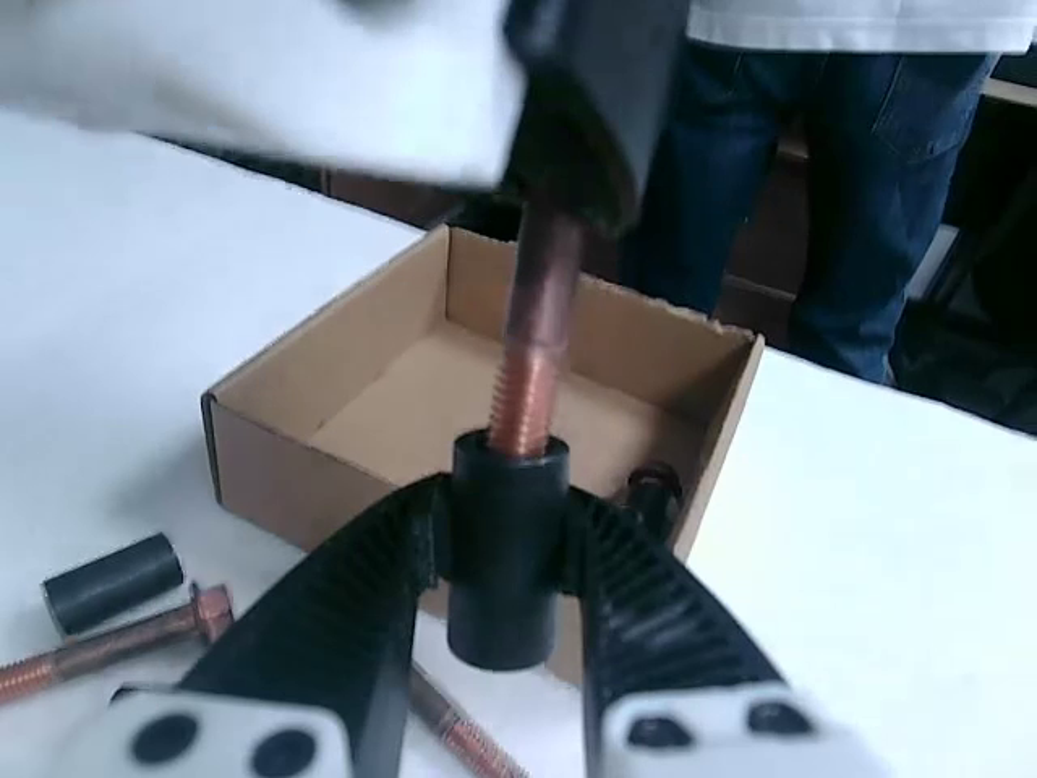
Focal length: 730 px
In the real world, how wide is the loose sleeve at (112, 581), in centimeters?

1.8 cm

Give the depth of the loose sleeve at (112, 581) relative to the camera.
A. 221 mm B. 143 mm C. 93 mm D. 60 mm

A.

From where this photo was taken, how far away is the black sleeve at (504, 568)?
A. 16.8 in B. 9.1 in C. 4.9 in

C.

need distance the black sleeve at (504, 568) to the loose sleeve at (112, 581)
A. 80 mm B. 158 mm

B.

